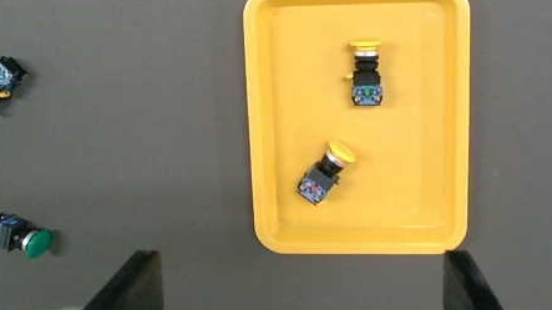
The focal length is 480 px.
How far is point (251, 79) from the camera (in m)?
0.58
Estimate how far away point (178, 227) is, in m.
0.65
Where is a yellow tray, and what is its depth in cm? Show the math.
Pixel: (400, 201)
Edge pixels: (249, 117), (467, 117)
Apparent size = 467 - 249 = 218 px
True size ~ 26.2 cm
Depth = focal length * true size / apparent size = 480 * 26.2 / 218 = 57.7 cm
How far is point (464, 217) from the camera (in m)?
0.59
